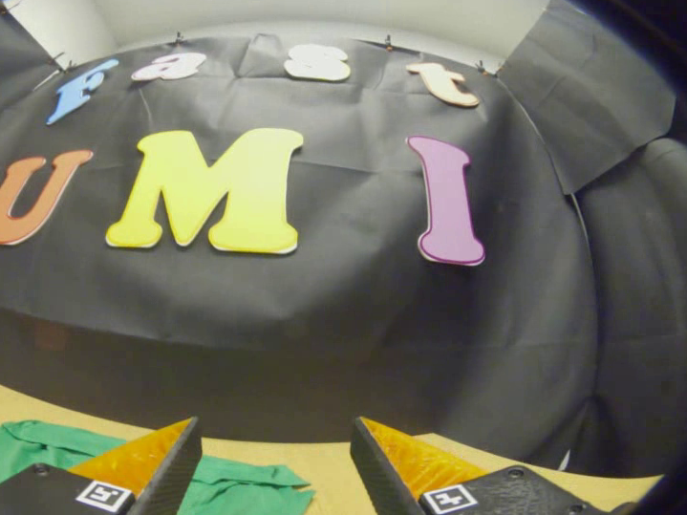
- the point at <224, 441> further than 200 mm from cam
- yes
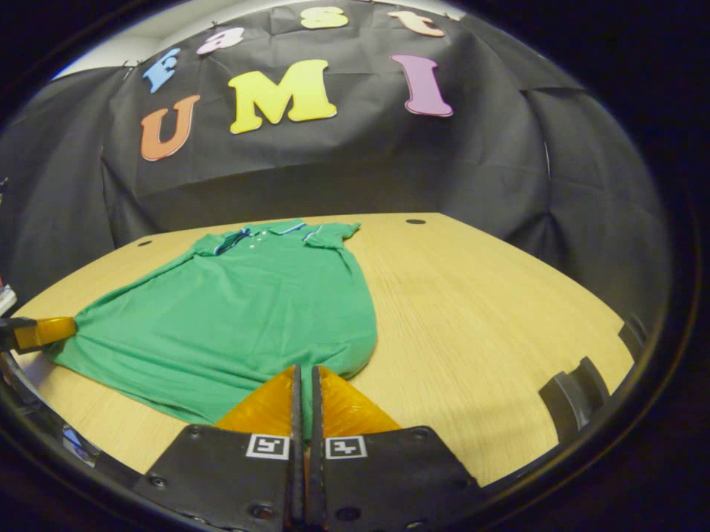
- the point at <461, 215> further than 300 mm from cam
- yes
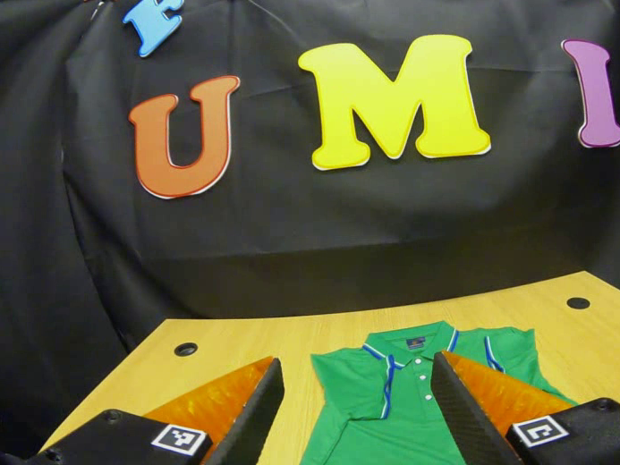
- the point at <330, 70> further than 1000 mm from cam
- no
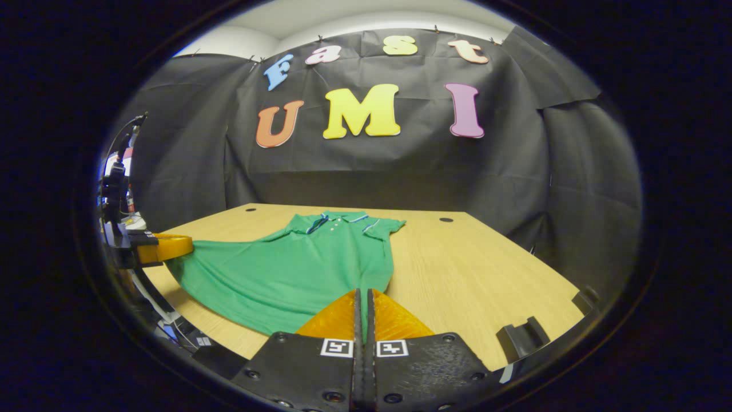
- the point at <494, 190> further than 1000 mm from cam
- no
